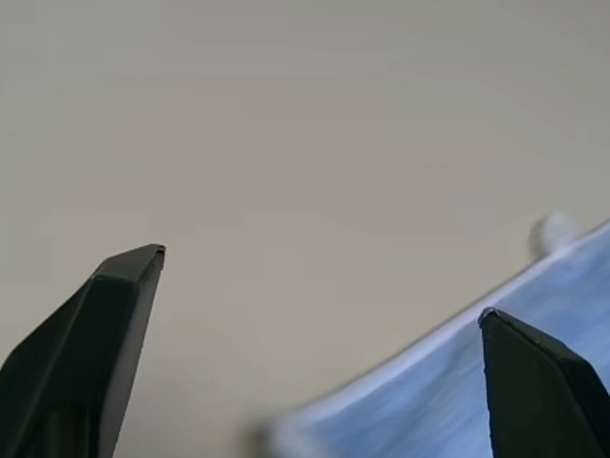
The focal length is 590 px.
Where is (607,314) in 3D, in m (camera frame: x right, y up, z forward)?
(0.132, -0.037, 0.256)

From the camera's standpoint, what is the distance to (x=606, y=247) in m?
0.276

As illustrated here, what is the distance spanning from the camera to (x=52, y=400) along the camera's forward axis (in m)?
0.076

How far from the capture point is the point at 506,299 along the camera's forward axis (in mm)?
253

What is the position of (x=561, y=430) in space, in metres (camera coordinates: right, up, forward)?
(0.042, -0.033, 0.095)

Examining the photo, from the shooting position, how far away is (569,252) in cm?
27.2

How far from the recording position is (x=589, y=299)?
0.259 meters

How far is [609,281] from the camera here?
0.265 meters

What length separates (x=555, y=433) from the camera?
97 millimetres

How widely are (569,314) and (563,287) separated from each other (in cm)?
1.3

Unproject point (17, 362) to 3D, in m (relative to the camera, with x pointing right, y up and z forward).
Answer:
(-0.041, -0.019, 0.082)

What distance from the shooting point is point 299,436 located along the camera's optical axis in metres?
0.208

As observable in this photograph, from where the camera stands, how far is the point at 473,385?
22.6 centimetres
